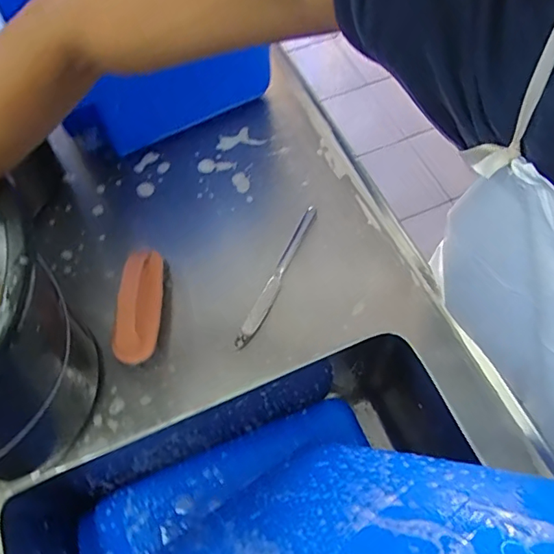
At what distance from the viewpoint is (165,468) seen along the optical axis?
719 mm

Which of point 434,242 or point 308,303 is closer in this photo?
point 308,303

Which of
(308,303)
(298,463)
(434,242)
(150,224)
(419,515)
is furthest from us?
(434,242)

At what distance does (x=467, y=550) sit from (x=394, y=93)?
175.0 cm

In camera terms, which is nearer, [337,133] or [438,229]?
[337,133]

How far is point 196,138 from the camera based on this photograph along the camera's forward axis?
2.524 ft

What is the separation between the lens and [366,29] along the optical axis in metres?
0.25

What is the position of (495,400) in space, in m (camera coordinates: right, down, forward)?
(0.254, 0.143, 0.588)

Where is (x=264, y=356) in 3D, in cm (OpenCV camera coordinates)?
(-1.5, 9.6, 61.4)

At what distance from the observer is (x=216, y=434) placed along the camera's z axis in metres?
0.69

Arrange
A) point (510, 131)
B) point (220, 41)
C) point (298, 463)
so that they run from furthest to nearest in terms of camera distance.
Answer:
point (298, 463), point (220, 41), point (510, 131)

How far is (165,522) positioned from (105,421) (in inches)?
6.87

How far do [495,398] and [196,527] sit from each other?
364 mm

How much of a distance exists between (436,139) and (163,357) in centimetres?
141.3

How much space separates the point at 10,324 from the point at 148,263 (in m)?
0.27

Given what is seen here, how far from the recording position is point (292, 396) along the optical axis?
687 millimetres

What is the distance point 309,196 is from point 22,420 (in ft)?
1.48

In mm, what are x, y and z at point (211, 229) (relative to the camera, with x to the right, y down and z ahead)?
(-91, -66, 708)

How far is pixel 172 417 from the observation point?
0.59 metres

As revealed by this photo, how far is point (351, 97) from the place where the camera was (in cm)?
184.0

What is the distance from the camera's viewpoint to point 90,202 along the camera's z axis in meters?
0.72

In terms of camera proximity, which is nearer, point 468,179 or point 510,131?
point 510,131

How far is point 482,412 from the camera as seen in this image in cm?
58.7
